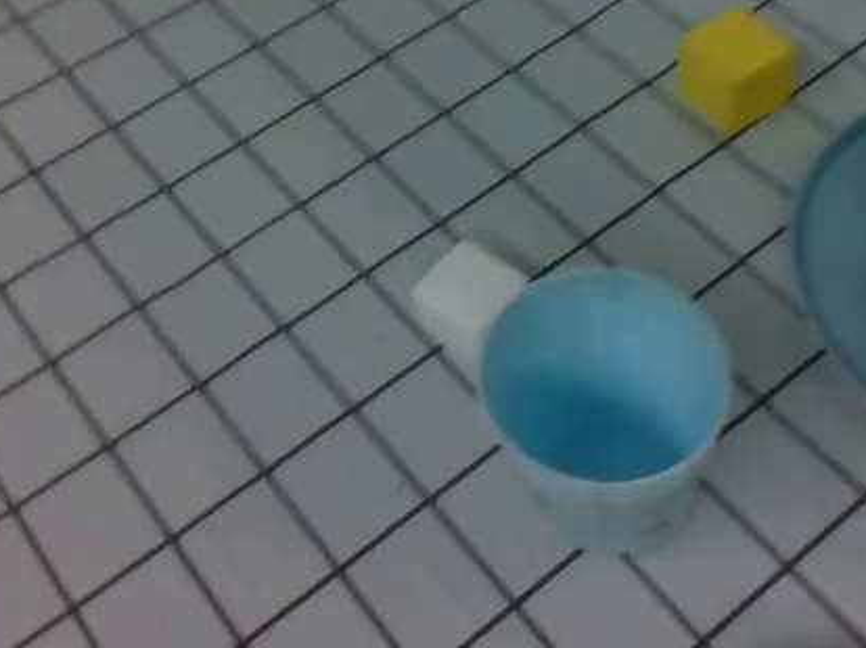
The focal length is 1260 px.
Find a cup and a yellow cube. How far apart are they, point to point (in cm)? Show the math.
Cup: pixel (597, 366), depth ≈ 43.9 cm
Yellow cube: pixel (737, 63), depth ≈ 53.2 cm
Offset across the image ≈ 13.1 cm
Depth offset = 53.2 − 43.9 = 9.3 cm
Total distance = √(offset across the image² + depth offset²) = √(13.1² + 9.3²) = 16.1 cm
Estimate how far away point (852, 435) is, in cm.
45.9
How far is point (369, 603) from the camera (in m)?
0.435
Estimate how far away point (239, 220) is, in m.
0.545
